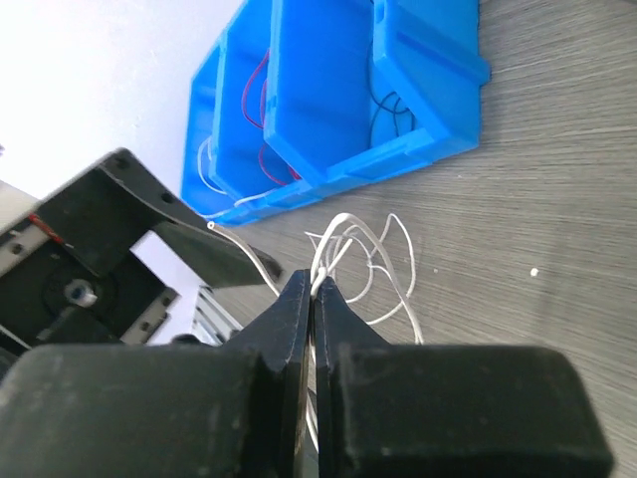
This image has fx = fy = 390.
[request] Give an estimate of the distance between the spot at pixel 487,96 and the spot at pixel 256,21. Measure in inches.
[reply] About 12.3 in, straight-line.
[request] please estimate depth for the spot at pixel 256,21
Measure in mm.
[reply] 472 mm.
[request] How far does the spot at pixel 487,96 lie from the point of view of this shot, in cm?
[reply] 29.6 cm.
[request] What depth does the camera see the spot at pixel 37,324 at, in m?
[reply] Around 0.201 m.
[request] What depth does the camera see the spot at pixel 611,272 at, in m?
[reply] Close to 0.217 m.
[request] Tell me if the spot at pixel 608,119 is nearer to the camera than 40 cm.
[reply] yes
